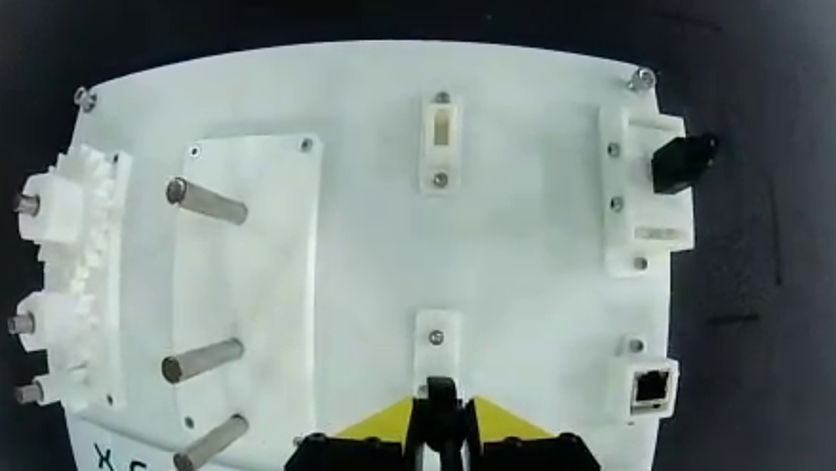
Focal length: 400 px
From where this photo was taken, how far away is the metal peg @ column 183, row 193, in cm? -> 9.2 cm
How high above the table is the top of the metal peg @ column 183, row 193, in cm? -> 5.6 cm
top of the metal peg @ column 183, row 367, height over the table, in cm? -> 5.8 cm
